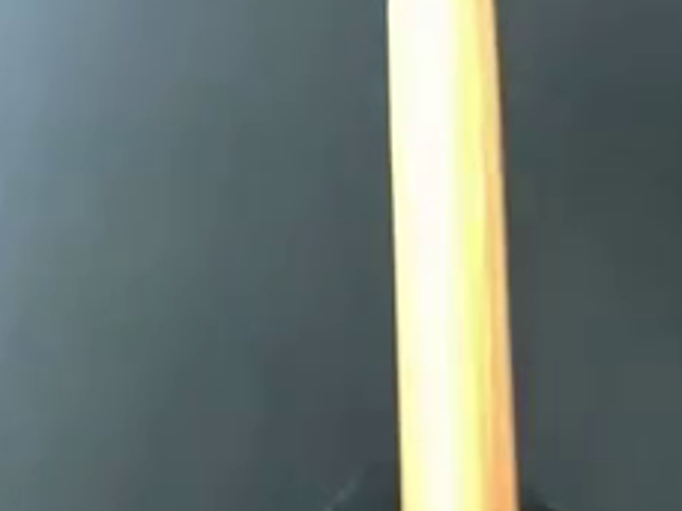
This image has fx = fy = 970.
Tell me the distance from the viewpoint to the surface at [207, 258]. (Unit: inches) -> The surface at [207, 258] sits about 9.8 inches away.
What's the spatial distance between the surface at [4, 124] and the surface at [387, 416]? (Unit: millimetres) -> 144 millimetres or so.
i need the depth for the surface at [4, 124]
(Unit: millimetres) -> I'd say 282 millimetres.
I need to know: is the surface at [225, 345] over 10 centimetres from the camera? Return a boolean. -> True
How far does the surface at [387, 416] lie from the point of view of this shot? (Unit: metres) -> Depth: 0.221 metres.
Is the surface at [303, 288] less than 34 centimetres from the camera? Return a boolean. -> True
